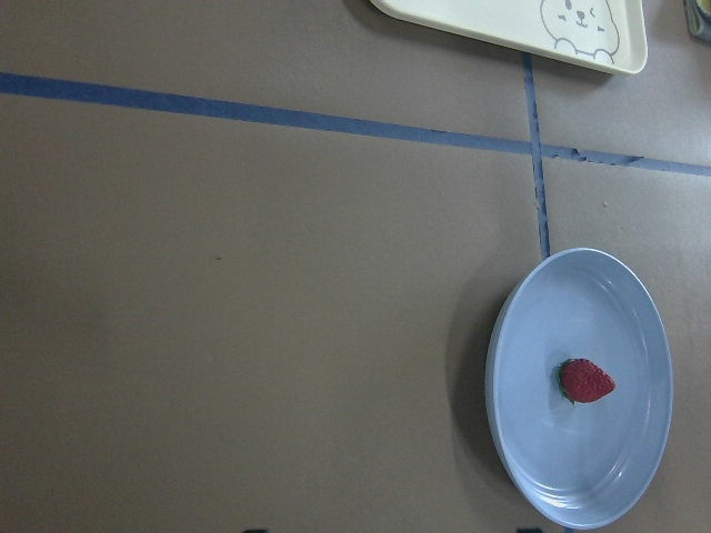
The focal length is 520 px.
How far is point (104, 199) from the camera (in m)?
0.251
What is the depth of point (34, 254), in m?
0.235
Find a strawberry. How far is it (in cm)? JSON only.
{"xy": [583, 382], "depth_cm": 37.7}
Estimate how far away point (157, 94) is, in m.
0.268
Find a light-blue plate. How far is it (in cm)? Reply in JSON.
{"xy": [581, 460], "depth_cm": 38.6}
